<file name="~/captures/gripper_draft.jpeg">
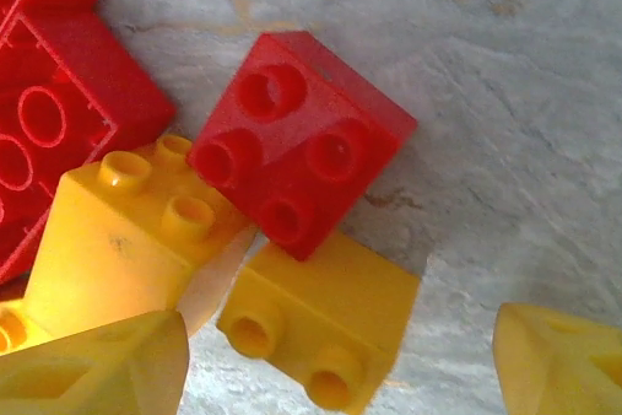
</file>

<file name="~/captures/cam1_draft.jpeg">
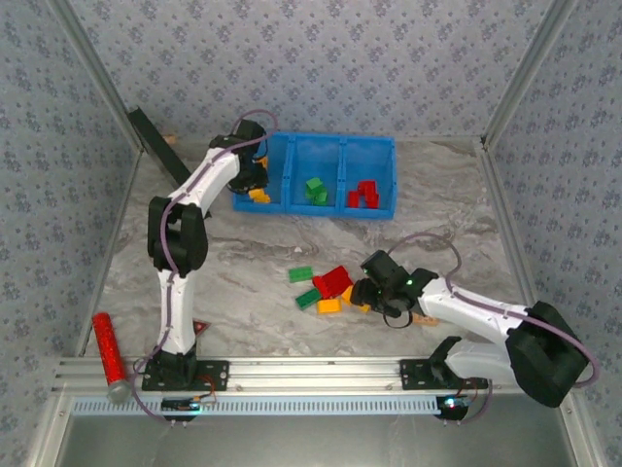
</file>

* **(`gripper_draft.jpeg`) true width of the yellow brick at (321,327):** 31 mm
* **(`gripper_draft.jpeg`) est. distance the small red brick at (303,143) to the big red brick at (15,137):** 67 mm
